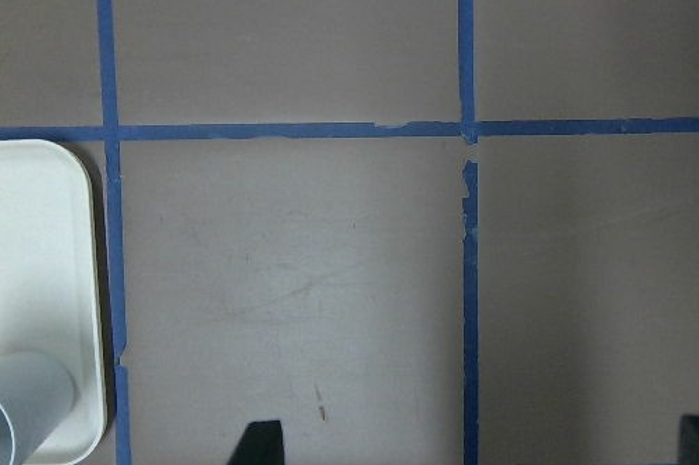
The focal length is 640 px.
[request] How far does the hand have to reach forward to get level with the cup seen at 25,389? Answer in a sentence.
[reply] Only counting the approach direction, the cup seen at 25,389 is forward of the fingertip plane by 225mm.
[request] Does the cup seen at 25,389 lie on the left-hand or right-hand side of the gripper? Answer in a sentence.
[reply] To grasp the cup seen at 25,389, the jaws have to slide left.
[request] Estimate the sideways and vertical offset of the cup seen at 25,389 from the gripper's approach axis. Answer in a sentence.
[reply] Aligning the claw with the cup seen at 25,389 in the tool frame takes 258mm left and 82mm down.
